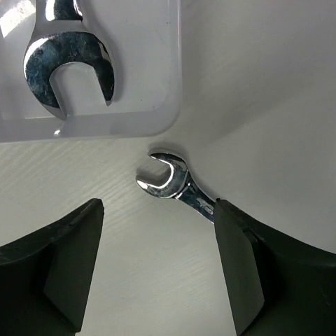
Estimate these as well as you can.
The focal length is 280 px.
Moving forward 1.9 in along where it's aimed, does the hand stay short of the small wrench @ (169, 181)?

No

